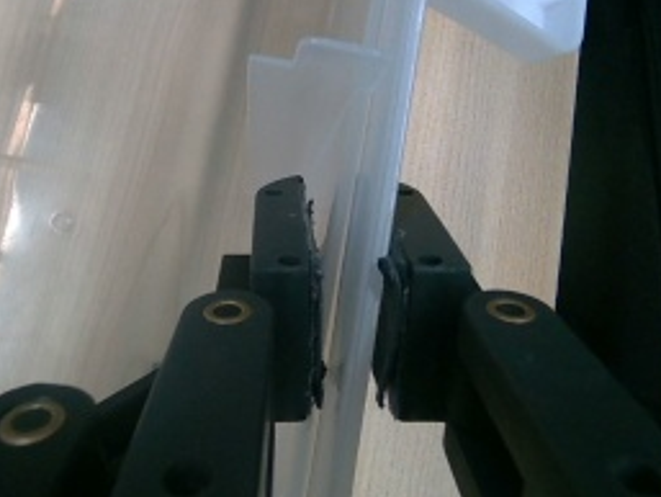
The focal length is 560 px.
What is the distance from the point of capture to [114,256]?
0.544ft

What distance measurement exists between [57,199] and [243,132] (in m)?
0.061

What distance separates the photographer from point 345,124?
0.269 ft

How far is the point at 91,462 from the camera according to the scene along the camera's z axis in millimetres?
51

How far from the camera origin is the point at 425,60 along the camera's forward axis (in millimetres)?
190

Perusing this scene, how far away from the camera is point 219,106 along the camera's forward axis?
0.177 metres

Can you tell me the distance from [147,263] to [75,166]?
0.126 feet

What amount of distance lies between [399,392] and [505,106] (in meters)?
0.146

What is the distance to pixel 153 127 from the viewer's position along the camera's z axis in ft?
0.567

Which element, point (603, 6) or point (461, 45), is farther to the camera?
point (603, 6)

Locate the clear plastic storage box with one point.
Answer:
(366,119)

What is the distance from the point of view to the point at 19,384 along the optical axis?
157 millimetres

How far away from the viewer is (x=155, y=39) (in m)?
0.177

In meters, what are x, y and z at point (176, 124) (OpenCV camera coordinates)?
(-0.049, -0.040, 0.174)

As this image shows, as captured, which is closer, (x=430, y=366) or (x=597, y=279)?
(x=430, y=366)

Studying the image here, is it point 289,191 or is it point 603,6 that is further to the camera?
point 603,6

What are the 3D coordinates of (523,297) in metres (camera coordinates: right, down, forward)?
(0.023, 0.006, 0.068)

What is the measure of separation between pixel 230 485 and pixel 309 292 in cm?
2.8
